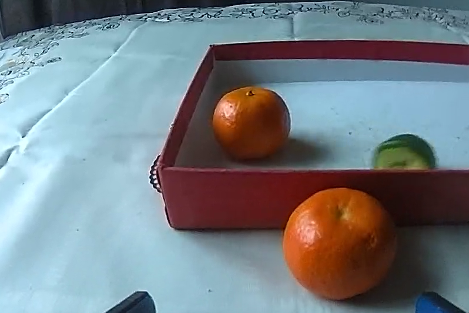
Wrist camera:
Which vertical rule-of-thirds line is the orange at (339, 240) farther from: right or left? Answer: Left.
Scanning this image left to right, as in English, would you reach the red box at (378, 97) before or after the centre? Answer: After.
